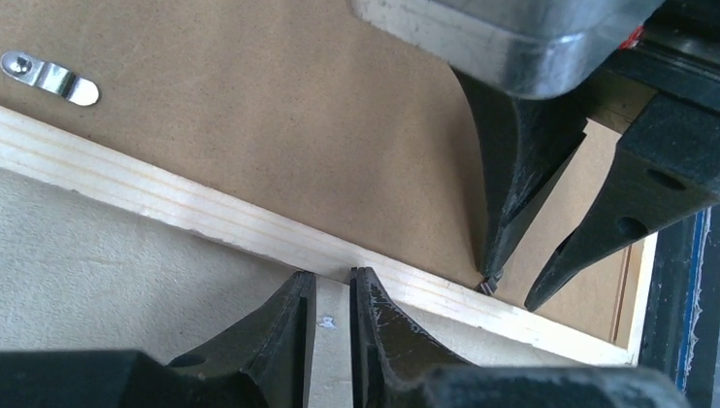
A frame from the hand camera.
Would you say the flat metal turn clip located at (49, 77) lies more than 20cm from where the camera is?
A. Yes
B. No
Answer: B
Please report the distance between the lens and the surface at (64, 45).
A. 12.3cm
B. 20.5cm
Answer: A
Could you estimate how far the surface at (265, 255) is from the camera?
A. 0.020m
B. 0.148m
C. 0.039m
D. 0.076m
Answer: B
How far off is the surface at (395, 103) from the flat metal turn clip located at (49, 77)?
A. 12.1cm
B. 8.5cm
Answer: A
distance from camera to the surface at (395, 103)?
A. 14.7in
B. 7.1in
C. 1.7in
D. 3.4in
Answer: B
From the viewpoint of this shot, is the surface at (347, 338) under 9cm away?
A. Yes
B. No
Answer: B
